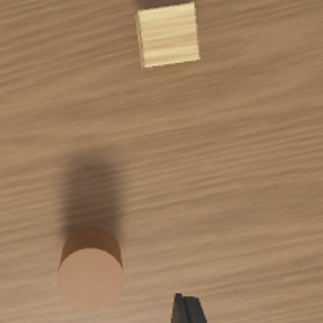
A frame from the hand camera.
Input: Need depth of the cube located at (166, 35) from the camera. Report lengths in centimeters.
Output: 34.0 cm
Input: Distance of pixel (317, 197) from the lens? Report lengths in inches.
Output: 15.3 in
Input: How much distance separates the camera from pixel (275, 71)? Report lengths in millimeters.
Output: 376 mm
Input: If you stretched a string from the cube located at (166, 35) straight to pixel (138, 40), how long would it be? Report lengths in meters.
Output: 0.026 m
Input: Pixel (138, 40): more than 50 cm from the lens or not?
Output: no
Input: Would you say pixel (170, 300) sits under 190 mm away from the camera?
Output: no
